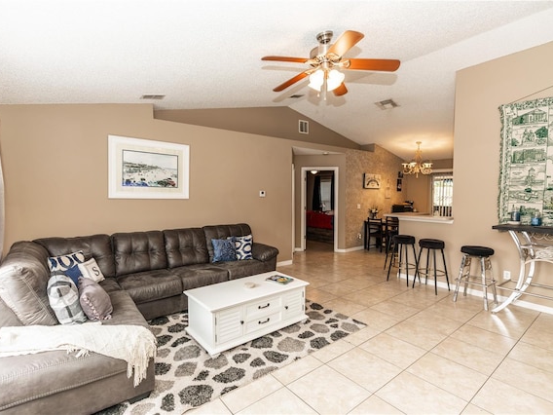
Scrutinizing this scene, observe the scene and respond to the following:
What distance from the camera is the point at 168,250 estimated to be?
157 inches

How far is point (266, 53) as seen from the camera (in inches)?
122

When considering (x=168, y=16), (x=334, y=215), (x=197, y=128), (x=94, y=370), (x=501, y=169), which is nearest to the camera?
(x=94, y=370)

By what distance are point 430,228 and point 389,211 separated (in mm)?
4048

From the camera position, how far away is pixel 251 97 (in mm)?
4703

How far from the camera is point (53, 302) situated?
2.10 meters

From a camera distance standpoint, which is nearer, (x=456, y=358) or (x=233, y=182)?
(x=456, y=358)

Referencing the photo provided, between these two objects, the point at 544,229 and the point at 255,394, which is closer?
the point at 255,394

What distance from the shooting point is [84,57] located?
2.47m

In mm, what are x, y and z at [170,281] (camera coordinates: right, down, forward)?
(-1237, 857, 3332)

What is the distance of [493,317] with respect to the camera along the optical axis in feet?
11.3

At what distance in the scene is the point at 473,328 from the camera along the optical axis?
3.14 meters

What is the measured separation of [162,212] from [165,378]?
8.47 ft

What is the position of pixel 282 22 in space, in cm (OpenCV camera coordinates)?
(5, -161, 252)

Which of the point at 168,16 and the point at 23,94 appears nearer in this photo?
the point at 168,16

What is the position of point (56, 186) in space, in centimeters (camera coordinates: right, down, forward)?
(-275, -26, 352)

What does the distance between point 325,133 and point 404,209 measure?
365 cm

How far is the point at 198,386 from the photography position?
7.06 feet

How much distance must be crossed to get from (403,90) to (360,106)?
911mm

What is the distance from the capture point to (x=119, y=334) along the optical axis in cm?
199

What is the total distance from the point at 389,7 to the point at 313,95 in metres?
2.70

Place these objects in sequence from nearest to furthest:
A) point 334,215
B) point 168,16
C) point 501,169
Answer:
point 168,16
point 501,169
point 334,215

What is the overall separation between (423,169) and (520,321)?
14.9 feet
